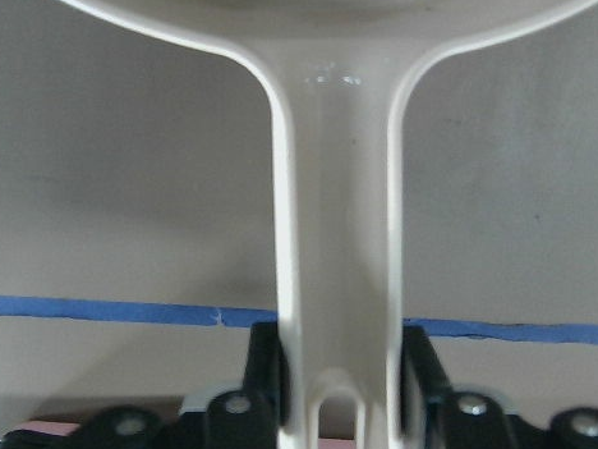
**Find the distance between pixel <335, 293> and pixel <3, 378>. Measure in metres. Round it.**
0.19 m

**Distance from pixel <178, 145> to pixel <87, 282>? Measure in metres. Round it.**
0.07 m

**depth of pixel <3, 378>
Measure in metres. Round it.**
0.26 m

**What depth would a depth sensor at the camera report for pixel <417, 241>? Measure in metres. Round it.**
0.26 m

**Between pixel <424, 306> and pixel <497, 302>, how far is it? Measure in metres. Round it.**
0.03 m

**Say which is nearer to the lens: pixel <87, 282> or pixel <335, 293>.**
Pixel <335, 293>

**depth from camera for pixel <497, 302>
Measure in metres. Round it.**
0.27 m

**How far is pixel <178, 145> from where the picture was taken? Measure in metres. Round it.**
0.24 m

